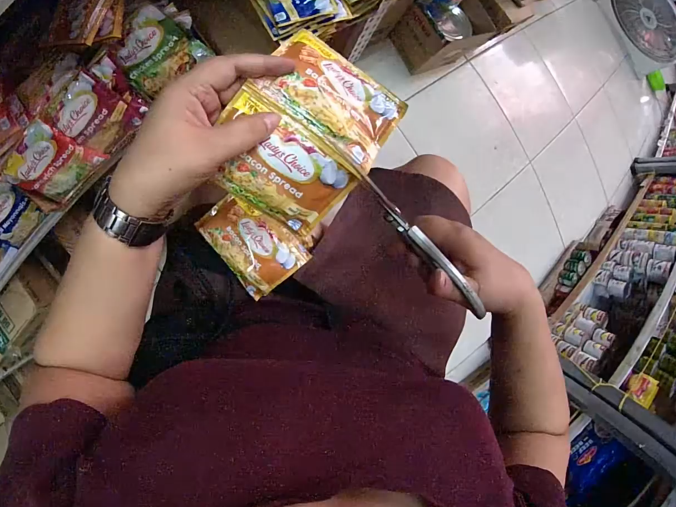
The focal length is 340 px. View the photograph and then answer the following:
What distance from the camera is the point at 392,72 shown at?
2.955 feet

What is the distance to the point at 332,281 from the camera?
0.38 m

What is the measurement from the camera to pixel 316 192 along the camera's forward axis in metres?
0.25

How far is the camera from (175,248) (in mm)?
383

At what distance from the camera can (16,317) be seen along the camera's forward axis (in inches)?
16.43

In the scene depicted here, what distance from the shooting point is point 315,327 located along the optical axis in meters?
0.35

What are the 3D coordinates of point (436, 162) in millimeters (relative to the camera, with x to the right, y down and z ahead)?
(147, -130, 469)

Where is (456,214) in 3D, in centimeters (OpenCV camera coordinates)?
(16.6, -5.4, 45.3)

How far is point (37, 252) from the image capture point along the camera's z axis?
0.43m

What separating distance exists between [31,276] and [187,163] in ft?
1.74

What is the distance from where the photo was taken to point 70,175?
0.31 meters

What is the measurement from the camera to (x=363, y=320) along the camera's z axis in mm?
356

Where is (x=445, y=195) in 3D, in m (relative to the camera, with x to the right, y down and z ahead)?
(0.151, -0.079, 0.452)
